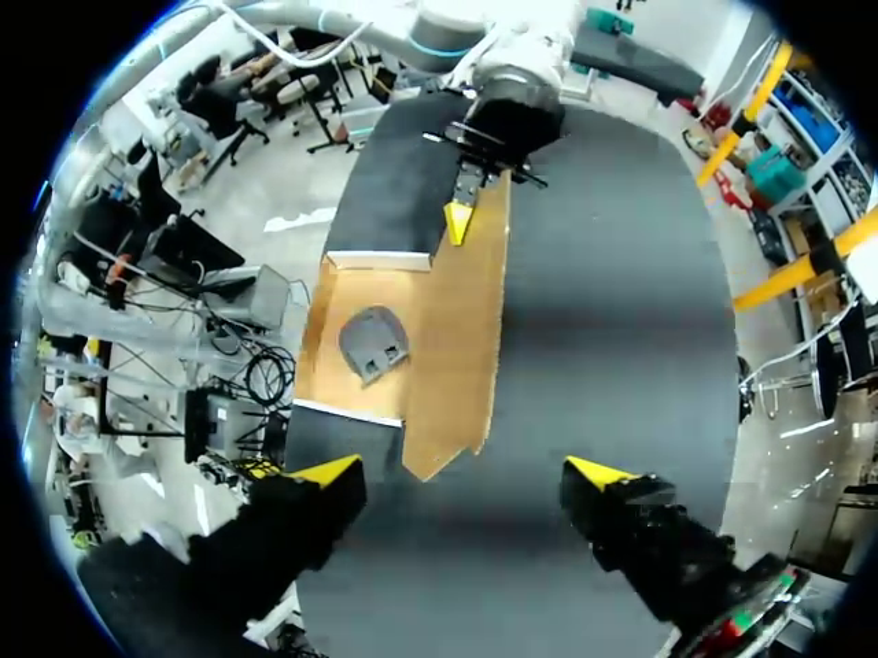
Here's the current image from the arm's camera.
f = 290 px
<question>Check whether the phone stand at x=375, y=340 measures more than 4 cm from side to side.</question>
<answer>Yes.</answer>
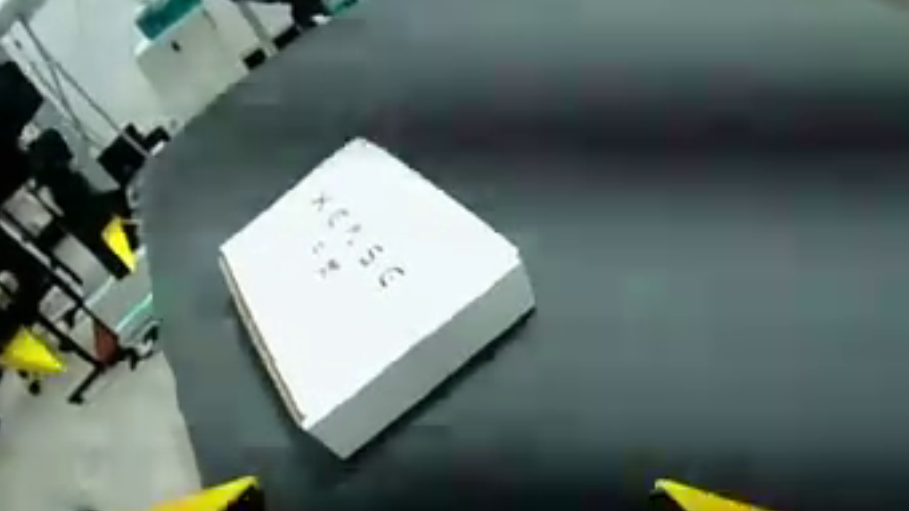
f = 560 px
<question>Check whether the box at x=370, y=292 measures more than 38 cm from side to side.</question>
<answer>No.</answer>
